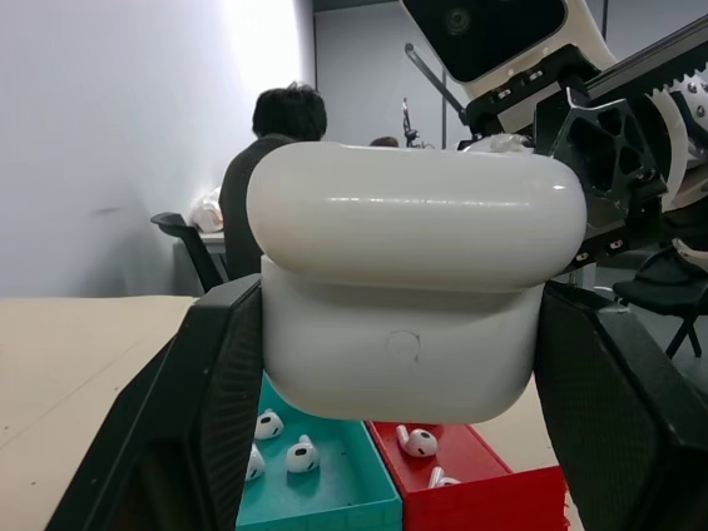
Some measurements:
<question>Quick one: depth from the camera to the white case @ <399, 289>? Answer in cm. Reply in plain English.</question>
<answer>8.4 centimeters or so.</answer>
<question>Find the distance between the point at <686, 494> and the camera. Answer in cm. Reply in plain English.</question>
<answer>6.2 centimeters from the camera.</answer>
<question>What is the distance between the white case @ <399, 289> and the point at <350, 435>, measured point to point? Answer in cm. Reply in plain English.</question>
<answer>Straight line: 25.7 centimeters.</answer>
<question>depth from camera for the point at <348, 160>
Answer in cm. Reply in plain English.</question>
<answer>Roughly 7.9 centimeters.</answer>
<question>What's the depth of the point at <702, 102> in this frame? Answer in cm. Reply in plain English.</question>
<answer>Estimated at 16.0 centimeters.</answer>
